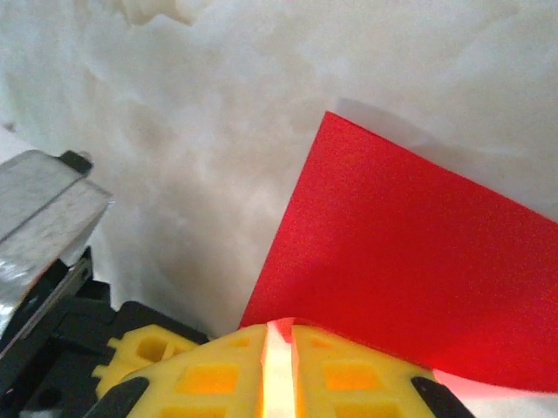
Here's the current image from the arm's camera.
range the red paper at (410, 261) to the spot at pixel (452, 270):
1.0 cm
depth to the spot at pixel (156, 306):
17.0 cm
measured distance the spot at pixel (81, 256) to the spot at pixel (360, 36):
14.2 cm
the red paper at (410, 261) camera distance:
9.2 cm
